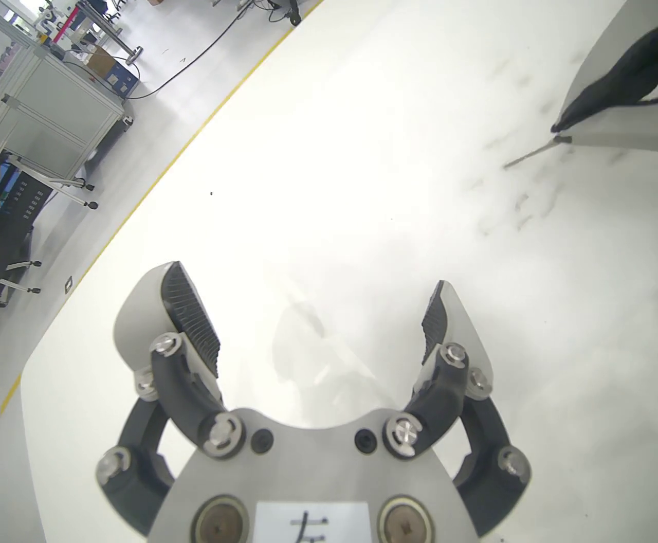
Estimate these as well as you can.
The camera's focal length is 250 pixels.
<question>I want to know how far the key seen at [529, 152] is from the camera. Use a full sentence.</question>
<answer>From where the picture was taken, the key seen at [529, 152] is about 0.146 m away.</answer>
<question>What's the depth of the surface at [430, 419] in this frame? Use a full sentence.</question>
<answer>The distance from the camera to the surface at [430, 419] is 0.065 m.</answer>
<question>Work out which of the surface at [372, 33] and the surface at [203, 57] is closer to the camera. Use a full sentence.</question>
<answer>When the surface at [372, 33] and the surface at [203, 57] are compared by distance to the camera, the closer is the surface at [372, 33].</answer>
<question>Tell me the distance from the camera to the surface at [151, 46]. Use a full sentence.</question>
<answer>The surface at [151, 46] sits 2.926 m from the camera.</answer>
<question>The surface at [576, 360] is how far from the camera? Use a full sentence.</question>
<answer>The range from the camera to the surface at [576, 360] is 0.115 m.</answer>
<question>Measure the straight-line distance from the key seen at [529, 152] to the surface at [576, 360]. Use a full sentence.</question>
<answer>The 3D distance between the key seen at [529, 152] and the surface at [576, 360] comes to 0.123 m.</answer>
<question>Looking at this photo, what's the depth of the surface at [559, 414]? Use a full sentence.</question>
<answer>In this image, the depth of the surface at [559, 414] is roughly 0.112 m.</answer>
